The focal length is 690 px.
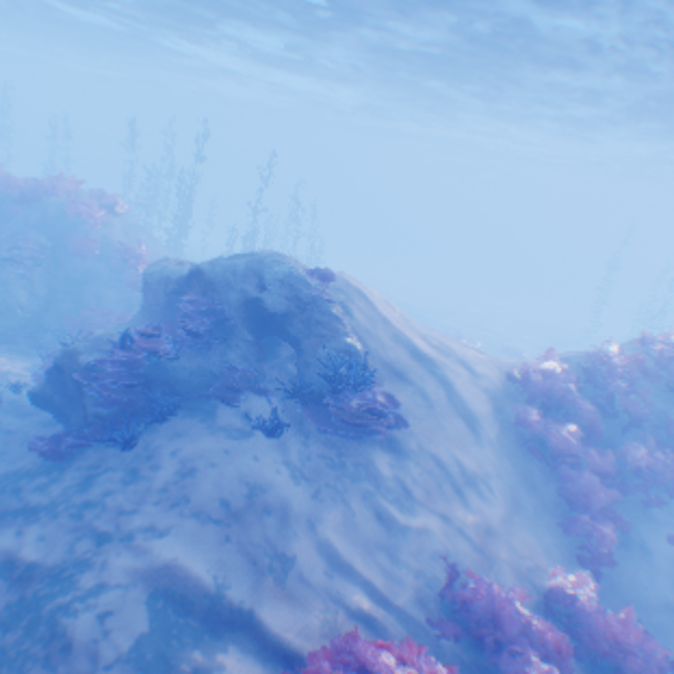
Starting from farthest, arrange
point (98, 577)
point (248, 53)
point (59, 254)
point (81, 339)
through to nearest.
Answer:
point (248, 53) → point (59, 254) → point (81, 339) → point (98, 577)

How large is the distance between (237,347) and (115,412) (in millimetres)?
2322

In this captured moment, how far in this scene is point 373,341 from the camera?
43.9 ft

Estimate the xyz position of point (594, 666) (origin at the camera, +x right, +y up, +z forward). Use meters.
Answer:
(3.72, -4.79, 10.62)

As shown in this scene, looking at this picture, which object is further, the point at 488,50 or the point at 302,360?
the point at 488,50

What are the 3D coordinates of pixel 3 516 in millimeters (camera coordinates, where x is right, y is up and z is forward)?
(-4763, -2538, 9613)

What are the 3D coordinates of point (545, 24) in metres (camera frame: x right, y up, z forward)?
(6.58, 10.05, 22.45)

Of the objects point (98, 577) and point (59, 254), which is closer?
point (98, 577)

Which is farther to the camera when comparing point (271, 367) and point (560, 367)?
point (560, 367)

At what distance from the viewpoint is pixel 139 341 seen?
10.8m

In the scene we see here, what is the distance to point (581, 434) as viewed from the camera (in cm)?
1384

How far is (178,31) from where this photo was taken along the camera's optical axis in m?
36.1

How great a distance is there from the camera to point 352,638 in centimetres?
872

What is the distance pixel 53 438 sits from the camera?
10.8 m

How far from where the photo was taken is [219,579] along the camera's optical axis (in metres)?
8.77

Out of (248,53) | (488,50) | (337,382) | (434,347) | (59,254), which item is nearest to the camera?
(337,382)

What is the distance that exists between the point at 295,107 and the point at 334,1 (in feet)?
121

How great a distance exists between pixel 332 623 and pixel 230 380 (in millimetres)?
4262

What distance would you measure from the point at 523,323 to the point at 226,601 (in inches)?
1756

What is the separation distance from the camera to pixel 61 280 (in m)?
21.5

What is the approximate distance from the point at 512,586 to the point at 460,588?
772 mm

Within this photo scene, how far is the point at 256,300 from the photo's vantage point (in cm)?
1243

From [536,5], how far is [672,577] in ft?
52.8
